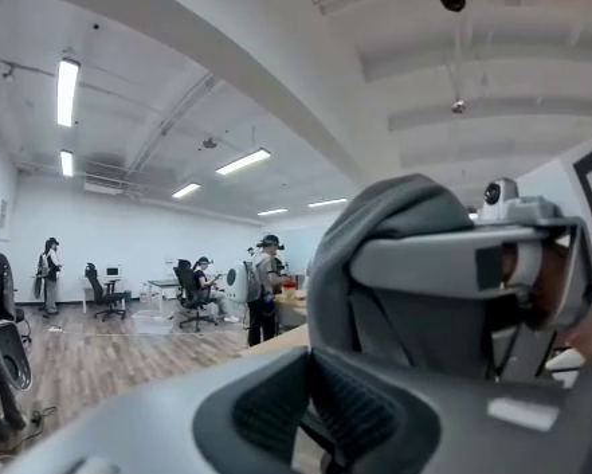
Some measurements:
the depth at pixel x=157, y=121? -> 274.9 cm.
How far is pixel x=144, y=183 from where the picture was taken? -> 462.4 cm.
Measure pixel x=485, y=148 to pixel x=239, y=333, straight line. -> 635.6 cm.
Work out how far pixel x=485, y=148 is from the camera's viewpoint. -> 333.2 cm.
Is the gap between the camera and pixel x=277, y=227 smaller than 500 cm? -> No.
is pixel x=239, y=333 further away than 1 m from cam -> Yes.
